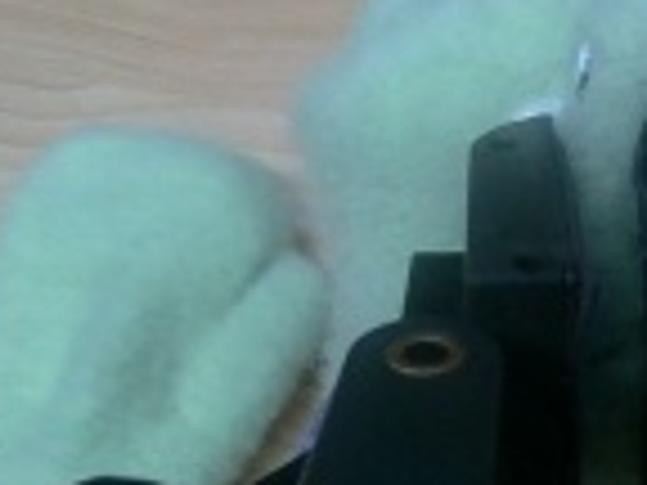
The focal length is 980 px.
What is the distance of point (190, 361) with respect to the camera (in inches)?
7.76

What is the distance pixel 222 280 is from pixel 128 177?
34mm

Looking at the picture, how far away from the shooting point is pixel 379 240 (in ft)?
0.342

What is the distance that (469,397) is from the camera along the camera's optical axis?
63 millimetres

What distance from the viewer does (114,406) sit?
0.636ft

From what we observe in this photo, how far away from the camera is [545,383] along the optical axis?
72 mm

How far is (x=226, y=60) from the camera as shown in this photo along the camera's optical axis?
267mm

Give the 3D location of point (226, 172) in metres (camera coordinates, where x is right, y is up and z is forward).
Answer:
(-0.019, 0.015, 0.211)

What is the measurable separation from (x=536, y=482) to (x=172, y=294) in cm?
13.3

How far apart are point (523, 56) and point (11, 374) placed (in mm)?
146

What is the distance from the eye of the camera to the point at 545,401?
2.87 inches

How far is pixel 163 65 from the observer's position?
27.2 centimetres

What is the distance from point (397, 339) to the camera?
0.069 meters

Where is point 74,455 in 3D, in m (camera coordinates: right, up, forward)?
(-0.044, -0.039, 0.193)

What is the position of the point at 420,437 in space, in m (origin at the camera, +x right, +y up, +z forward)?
(0.006, -0.012, 0.060)
